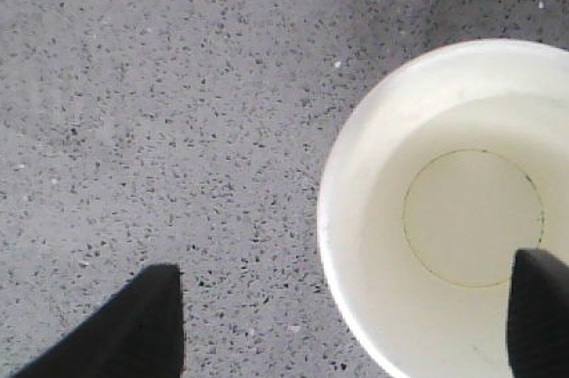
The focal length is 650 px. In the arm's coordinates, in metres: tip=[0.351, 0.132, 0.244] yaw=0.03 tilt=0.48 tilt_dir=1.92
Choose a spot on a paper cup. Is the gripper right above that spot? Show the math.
Paper cup: pixel (417, 232)
Spot straight below the gripper: (375, 259)
Gap right in the picture ≈ 0.010 m
Gap up in the picture ≈ 0.002 m
Picture right, in the arm's axes = (cos(yaw), sin(yaw)) = (cos(0.03), sin(0.03)) = (1.000, 0.030)
Picture up, in the arm's axes = (-sin(yaw), cos(yaw)) = (-0.030, 1.000)
Move = gap right * picture right + gap up * picture up = 0.010 * (1.000, 0.030) + 0.002 * (-0.030, 1.000) = (0.010, 0.002) m
Target = tip + move = (0.351, 0.132) + (0.010, 0.002) = (0.361, 0.134) m
Length of the move = sqrt(0.010^2 + 0.002^2) = 0.010 m
Lined up (within 0.02 m)? 0.010 < 0.02, so yes
